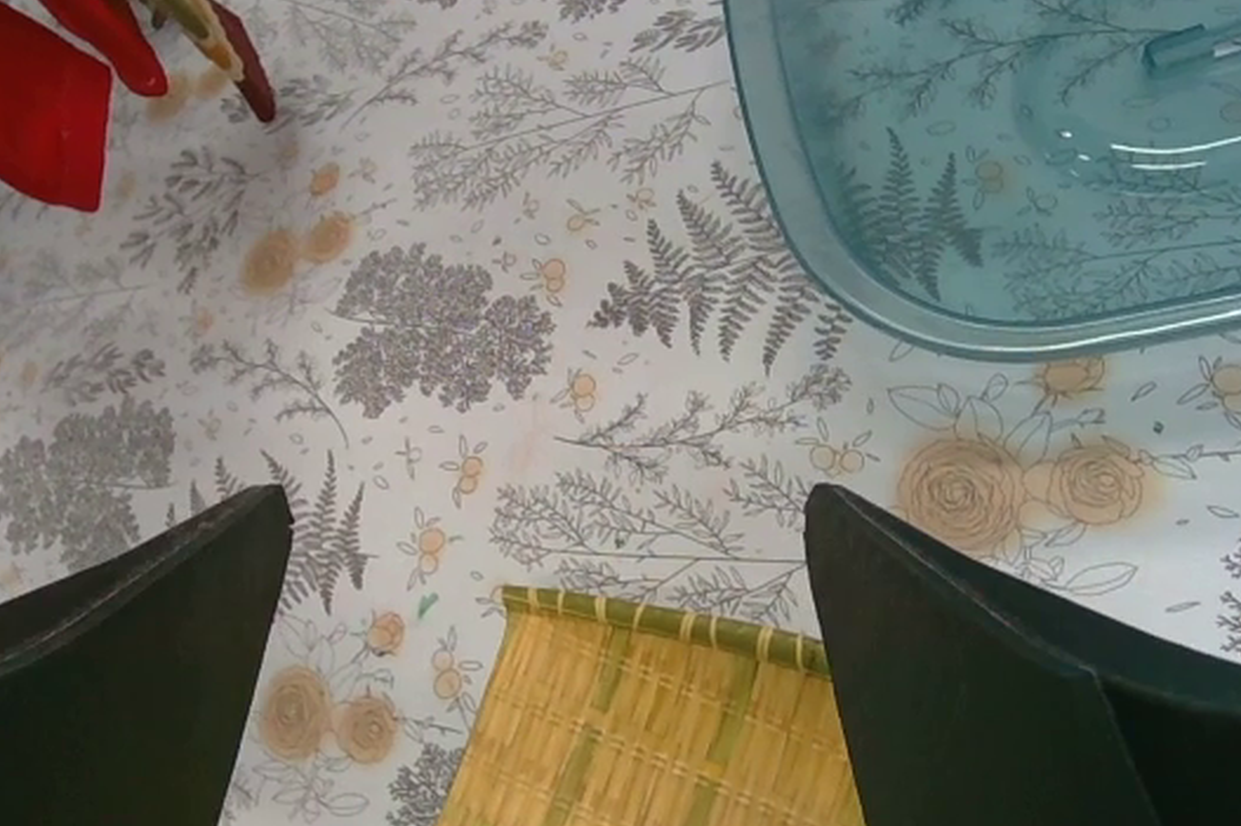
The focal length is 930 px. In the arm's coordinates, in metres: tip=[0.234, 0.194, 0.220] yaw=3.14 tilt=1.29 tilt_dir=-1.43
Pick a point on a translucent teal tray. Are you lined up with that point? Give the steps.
Translucent teal tray: pixel (1018, 38)
Spot straight below the gripper: (793, 633)
Error right in the picture ≈ 0.102 m
Error up in the picture ≈ 0.223 m
Picture right, in the arm's axes = (cos(yaw), sin(yaw)) = (cos(3.14), sin(3.14)) = (-1.000, 0.002)
Picture up, in the arm's axes = (-sin(yaw), cos(yaw)) = (-0.002, -1.000)
Move = error right * picture right + error up * picture up = 0.102 * (-1.000, 0.002) + 0.223 * (-0.002, -1.000) = (-0.102, -0.223) m
Goal = tip + move = (0.234, 0.194) + (-0.102, -0.223) = (0.132, -0.029) m
Length of the move = sqrt((-0.102)^2 + (-0.223)^2) = 0.245 m
Lined up (within 0.02 m)? 0.245 >= 0.02, so no
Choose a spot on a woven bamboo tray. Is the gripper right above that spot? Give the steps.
Woven bamboo tray: pixel (653, 791)
Spot straight below the gripper: (793, 633)
Error right in the picture ≈ -0.058 m
Error up in the picture ≈ -0.047 m
Picture right, in the arm's axes = (cos(yaw), sin(yaw)) = (cos(3.14), sin(3.14)) = (-1.000, 0.002)
Picture up, in the arm's axes = (-sin(yaw), cos(yaw)) = (-0.002, -1.000)
Move = error right * picture right + error up * picture up = -0.058 * (-1.000, 0.002) + (-0.047) * (-0.002, -1.000) = (0.058, 0.047) m
Goal = tip + move = (0.234, 0.194) + (0.058, 0.047) = (0.292, 0.241) m
Length of the move = sqrt(0.058^2 + 0.047^2) = 0.075 m
Lined up (within 0.02 m)? 0.075 >= 0.02, so no
